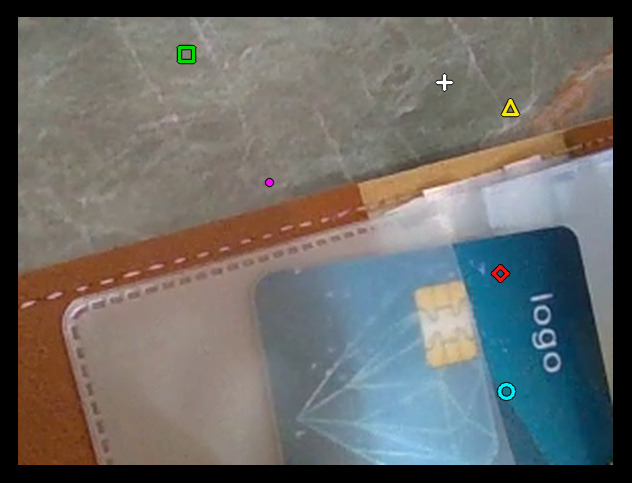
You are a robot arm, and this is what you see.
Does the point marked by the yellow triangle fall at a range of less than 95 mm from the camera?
no
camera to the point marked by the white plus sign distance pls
roughly 124 mm
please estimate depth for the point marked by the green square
roughly 103 mm
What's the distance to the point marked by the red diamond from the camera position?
roughly 115 mm
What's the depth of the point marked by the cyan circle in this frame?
roughly 111 mm
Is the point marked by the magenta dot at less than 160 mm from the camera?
yes
